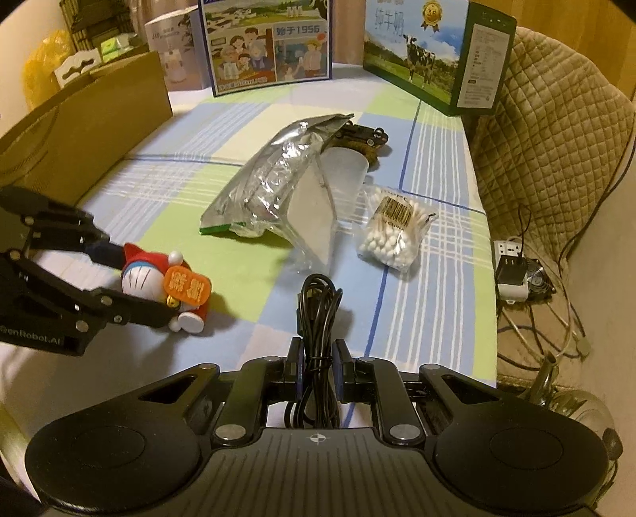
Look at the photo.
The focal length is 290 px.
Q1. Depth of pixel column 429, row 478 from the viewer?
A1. 4.0 cm

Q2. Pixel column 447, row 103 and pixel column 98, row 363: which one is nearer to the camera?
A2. pixel column 98, row 363

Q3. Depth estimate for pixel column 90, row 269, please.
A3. 22.6 cm

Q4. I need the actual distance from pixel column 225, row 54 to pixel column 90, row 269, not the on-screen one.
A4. 41.4 cm

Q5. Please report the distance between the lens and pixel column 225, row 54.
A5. 39.0 cm

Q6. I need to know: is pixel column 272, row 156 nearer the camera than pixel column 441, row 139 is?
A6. yes

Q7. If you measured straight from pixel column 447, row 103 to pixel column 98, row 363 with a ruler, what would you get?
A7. 54.1 cm

